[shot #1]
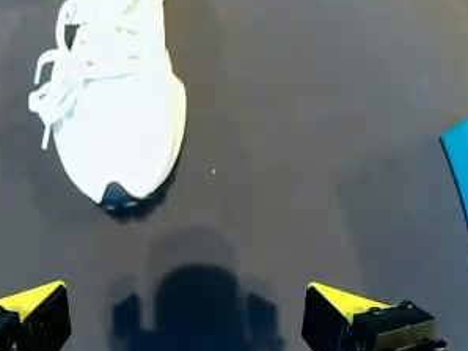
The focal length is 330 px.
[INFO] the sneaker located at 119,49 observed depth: 21.1 centimeters
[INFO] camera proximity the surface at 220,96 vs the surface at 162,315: The surface at 162,315
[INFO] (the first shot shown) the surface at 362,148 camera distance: 29.0 centimeters
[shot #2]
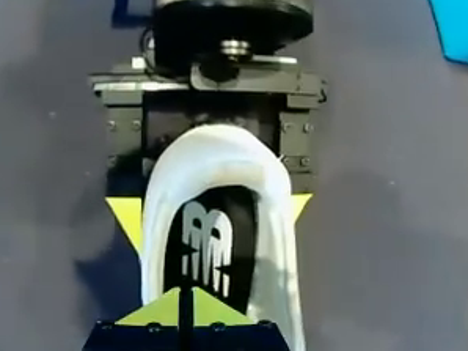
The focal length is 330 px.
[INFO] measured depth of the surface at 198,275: 18.5 centimeters
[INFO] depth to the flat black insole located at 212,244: 18.7 centimeters
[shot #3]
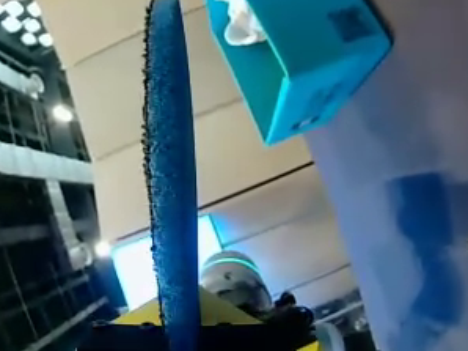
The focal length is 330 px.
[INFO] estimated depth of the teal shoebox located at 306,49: 33.2 centimeters
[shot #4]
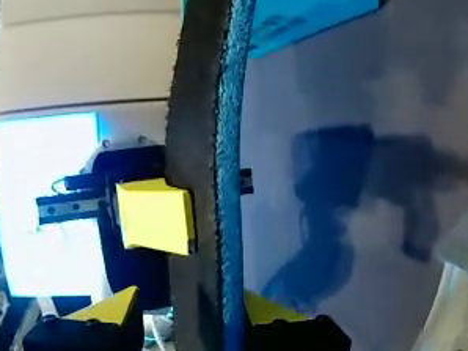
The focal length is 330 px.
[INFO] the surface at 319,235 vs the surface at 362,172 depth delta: 10.1 centimeters
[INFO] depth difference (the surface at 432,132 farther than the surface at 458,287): 9.7 centimeters
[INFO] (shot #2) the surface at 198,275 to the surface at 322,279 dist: 11.6 centimeters
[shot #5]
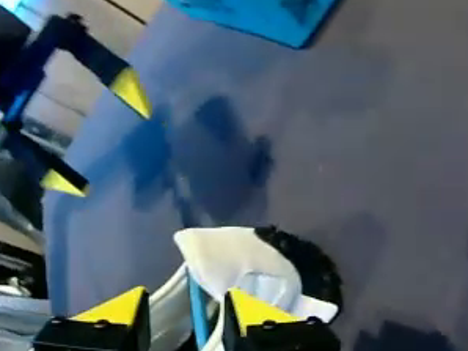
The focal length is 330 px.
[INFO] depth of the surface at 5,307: 122.9 centimeters
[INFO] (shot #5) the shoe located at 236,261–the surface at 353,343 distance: 11.6 centimeters
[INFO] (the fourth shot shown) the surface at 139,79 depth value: 179.2 centimeters
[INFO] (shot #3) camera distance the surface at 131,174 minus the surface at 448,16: 191.1 centimeters
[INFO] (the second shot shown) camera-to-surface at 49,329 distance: 20.9 centimeters
